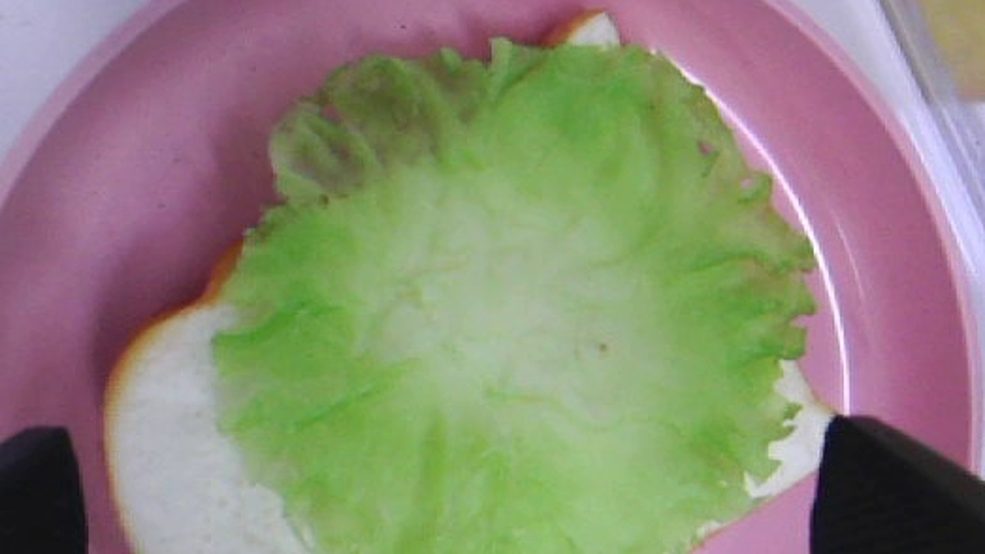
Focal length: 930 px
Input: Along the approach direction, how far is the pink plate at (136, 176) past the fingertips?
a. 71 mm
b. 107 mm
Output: a. 71 mm
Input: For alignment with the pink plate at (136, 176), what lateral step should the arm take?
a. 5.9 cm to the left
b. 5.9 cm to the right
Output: a. 5.9 cm to the left
